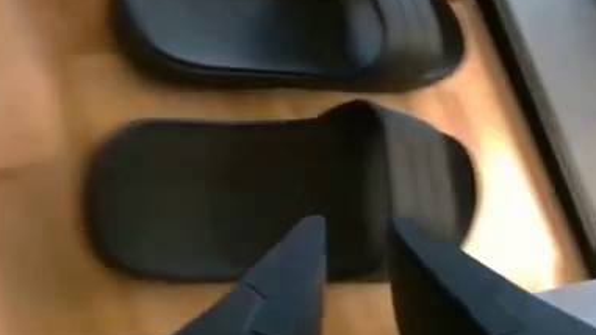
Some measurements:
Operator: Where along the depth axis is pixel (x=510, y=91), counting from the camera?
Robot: About 445 millimeters.
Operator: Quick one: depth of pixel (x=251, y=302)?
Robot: About 68 millimeters.
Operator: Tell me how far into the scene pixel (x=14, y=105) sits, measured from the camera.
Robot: About 241 millimeters.
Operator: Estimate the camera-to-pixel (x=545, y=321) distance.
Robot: About 63 millimeters.
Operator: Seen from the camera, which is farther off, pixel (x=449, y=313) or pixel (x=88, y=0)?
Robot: Pixel (x=88, y=0).
